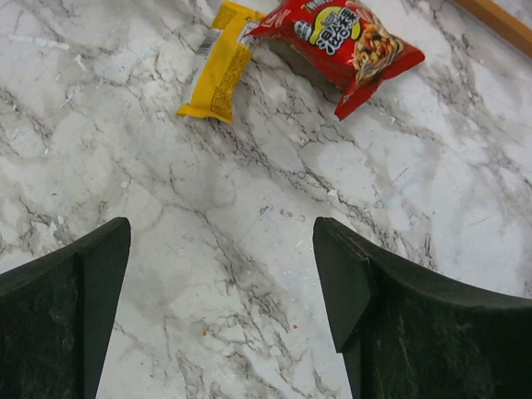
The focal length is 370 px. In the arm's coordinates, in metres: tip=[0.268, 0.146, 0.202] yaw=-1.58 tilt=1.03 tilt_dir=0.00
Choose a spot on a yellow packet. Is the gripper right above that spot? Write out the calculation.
Yellow packet: at (223, 57)
Spot straight below the gripper: (228, 229)
Error right in the image ≈ -0.004 m
Error up in the image ≈ 0.149 m
Image right, in the arm's axes = (cos(yaw), sin(yaw)) = (cos(-1.58), sin(-1.58)) = (-0.009, -1.000)
Image up, in the arm's axes = (-sin(yaw), cos(yaw)) = (1.000, -0.009)
Move = error right · image right + error up · image up = -0.004 · (-0.009, -1.000) + 0.149 · (1.000, -0.009) = (0.149, 0.003) m
New position = tip + move = (0.268, 0.146) + (0.149, 0.003) = (0.417, 0.149) m
Length of the move = √(0.149² + 0.003²) = 0.149 m
Lined up (within 0.02 m)? 0.149 ≥ 0.02, so no
